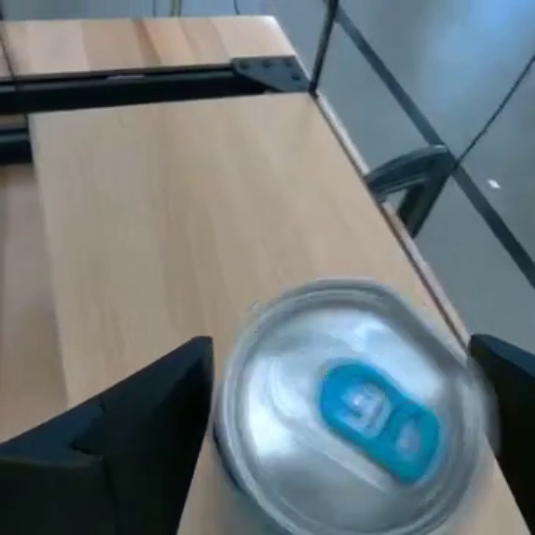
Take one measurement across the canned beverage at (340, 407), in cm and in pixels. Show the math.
Real size ≈ 5.3 cm
Edges: (216, 407), (488, 407)
Apparent size = 488 − 216 = 272 px
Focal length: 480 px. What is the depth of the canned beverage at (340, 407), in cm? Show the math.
Depth = focal length × real size ÷ apparent size = 480 × 5.3 ÷ 272 = 9.4 cm
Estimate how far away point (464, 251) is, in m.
1.528
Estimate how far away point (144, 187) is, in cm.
28.5
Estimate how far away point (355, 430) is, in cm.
9.1
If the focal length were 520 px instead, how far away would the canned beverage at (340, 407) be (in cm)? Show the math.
Depth = focal length × real size ÷ apparent size = 520 × 5.3 ÷ 272 = 10.1 cm
